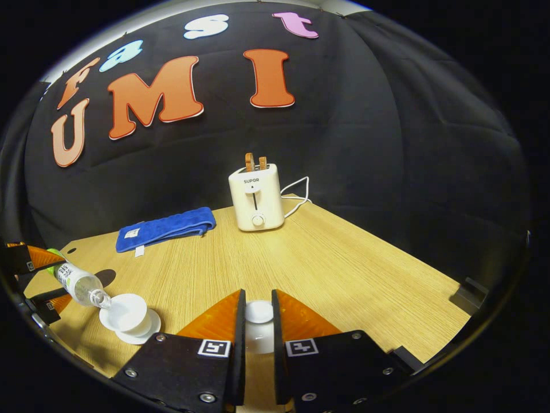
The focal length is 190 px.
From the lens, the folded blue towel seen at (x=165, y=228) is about 53.1 cm away.
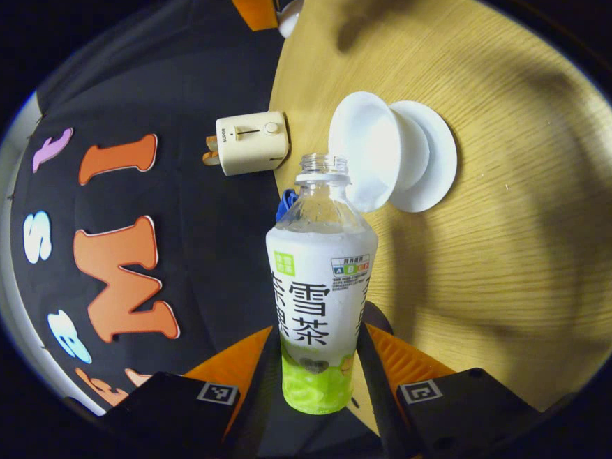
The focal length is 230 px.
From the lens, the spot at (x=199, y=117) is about 70.1 cm away.
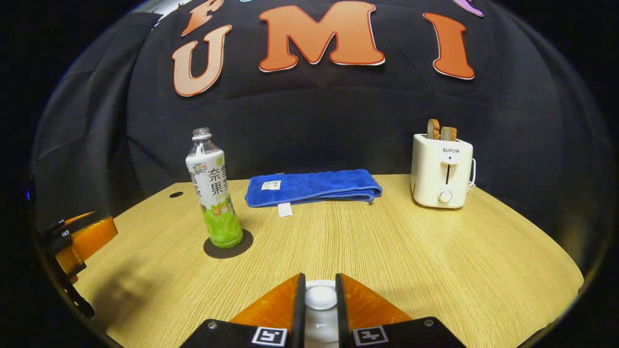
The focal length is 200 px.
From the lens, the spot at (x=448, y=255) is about 23.2 cm away.
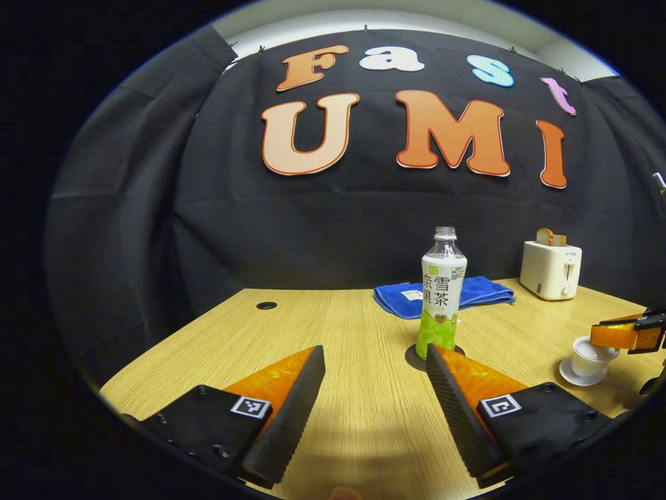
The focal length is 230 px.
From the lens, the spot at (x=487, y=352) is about 21.3 cm away.
